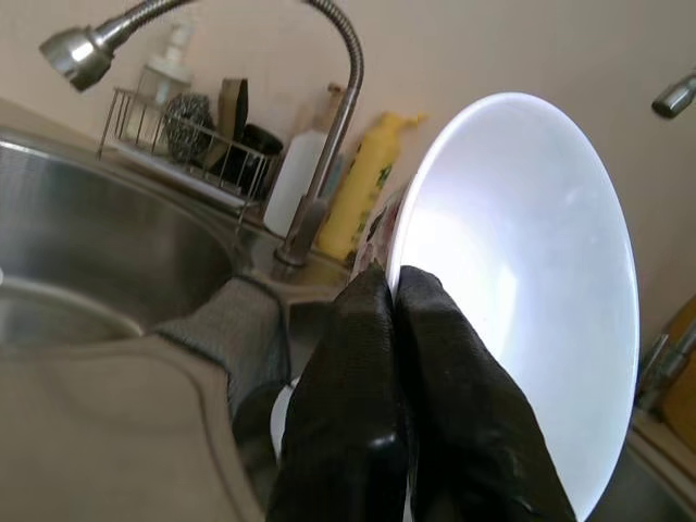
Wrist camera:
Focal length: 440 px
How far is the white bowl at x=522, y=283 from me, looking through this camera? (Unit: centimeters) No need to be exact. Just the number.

18

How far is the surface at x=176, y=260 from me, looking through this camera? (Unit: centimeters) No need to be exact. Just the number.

48

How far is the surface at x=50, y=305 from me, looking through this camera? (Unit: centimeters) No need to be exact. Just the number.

48

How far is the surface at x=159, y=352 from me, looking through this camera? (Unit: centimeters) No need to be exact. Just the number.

25

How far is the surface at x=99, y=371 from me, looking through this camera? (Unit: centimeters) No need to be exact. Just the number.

21

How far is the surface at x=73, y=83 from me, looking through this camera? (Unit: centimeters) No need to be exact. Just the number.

32

